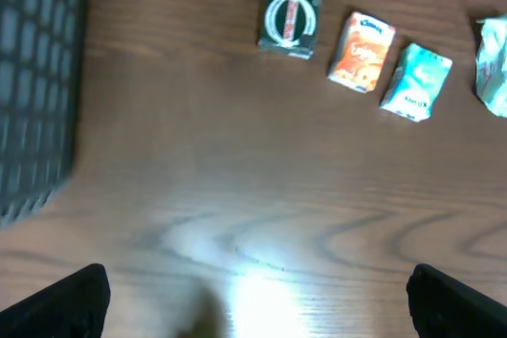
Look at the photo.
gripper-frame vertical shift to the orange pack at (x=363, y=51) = Up: 0.043 meters
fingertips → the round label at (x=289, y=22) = 0.316 meters
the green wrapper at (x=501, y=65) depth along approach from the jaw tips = 0.298 meters
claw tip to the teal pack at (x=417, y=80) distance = 0.336 meters
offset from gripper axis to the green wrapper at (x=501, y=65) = Right: 0.280 meters, up: 0.028 meters
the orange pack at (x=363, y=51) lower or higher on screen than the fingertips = Higher
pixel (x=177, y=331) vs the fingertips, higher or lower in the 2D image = Lower
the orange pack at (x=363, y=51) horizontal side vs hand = Right
